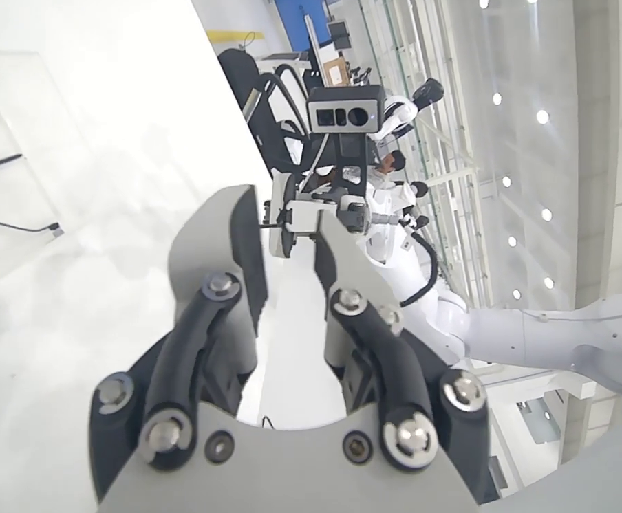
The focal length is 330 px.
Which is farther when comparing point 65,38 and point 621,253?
point 621,253

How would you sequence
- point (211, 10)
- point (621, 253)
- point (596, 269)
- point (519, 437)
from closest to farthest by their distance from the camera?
point (211, 10)
point (621, 253)
point (596, 269)
point (519, 437)

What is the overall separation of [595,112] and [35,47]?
4.870 metres

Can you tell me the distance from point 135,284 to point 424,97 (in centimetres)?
272.4

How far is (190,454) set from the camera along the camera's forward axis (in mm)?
64

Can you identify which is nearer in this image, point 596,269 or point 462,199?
point 596,269

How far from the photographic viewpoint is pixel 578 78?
344.8cm

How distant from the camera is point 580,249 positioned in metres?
4.557

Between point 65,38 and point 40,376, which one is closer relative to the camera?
point 40,376

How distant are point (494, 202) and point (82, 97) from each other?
251.10 inches

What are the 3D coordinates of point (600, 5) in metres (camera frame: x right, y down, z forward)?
(2.802, -2.382, 2.781)

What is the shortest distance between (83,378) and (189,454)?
0.557ft

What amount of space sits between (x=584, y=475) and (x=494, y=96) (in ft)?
18.630

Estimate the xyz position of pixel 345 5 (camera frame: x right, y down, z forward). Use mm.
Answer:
(569, -4043, 4835)

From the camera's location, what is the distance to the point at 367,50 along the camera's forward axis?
514.0 centimetres

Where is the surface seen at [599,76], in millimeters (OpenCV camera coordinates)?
(3019, -1849, 3193)

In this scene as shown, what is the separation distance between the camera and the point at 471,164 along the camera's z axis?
17.711 ft

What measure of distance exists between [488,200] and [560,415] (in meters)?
3.602

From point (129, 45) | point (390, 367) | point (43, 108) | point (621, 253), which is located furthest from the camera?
point (621, 253)

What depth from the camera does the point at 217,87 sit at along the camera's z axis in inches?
19.63

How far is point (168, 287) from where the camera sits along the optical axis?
281mm

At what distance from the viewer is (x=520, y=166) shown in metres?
4.937

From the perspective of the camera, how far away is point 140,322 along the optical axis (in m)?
0.242
